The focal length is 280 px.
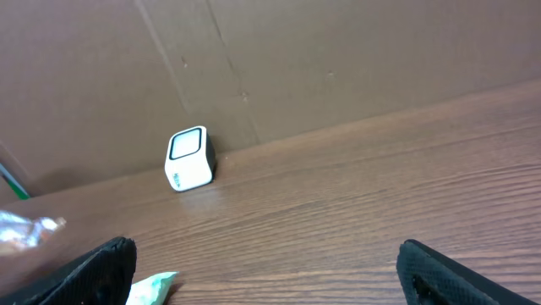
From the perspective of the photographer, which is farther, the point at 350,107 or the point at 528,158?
the point at 350,107

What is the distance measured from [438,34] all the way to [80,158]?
0.93 meters

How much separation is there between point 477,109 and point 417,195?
0.26 m

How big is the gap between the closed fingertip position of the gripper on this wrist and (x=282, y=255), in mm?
257

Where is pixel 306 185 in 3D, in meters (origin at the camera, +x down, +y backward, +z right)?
(0.055, -0.447, 0.062)

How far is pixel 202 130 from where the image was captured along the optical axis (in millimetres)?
600

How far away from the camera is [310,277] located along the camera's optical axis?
11.60 inches

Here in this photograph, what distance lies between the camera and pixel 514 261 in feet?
0.80

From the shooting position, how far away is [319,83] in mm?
573

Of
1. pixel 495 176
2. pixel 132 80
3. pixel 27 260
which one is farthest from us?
pixel 132 80

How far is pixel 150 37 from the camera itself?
0.58 metres

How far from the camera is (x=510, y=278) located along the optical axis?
232 mm

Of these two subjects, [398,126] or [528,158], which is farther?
[398,126]

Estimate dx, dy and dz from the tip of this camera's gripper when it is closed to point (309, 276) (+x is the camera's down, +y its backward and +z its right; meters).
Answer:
(0.101, -0.201, 0.045)

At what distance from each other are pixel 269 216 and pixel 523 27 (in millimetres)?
544

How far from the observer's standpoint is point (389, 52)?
52.4 cm

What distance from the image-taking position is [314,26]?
52.3cm

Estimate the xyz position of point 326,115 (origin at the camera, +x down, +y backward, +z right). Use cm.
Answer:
(-7.8, -60.4, 12.9)

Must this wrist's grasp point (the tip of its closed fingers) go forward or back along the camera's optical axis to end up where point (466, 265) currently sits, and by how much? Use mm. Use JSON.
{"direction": "forward", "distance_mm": 158}

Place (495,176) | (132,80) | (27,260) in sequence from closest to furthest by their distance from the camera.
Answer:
(495,176) < (27,260) < (132,80)

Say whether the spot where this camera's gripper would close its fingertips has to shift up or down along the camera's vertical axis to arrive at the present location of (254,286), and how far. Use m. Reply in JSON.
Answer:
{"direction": "down", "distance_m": 0.117}

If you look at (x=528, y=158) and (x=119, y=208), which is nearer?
(x=528, y=158)

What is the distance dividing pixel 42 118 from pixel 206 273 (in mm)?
696

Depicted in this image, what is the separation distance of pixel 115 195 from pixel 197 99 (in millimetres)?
310

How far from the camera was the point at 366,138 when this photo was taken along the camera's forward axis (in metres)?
0.52

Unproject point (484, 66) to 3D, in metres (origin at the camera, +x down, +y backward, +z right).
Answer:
(-0.159, -0.510, 0.407)

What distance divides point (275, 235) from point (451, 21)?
48.3cm
